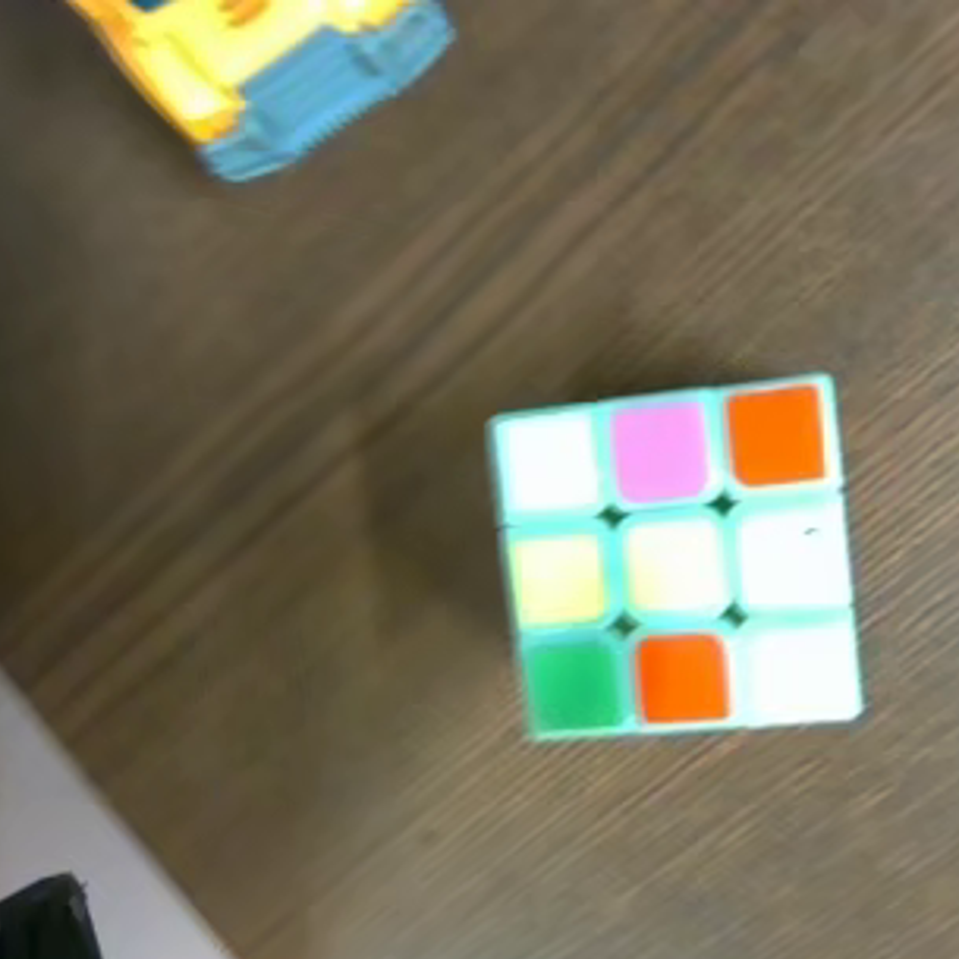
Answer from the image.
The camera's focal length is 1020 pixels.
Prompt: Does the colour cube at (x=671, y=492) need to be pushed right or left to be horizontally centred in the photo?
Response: left

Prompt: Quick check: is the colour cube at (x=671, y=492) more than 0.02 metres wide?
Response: Yes.

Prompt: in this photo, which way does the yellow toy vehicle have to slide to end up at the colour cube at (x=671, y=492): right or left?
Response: right

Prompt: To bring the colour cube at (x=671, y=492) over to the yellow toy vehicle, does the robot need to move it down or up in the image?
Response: up

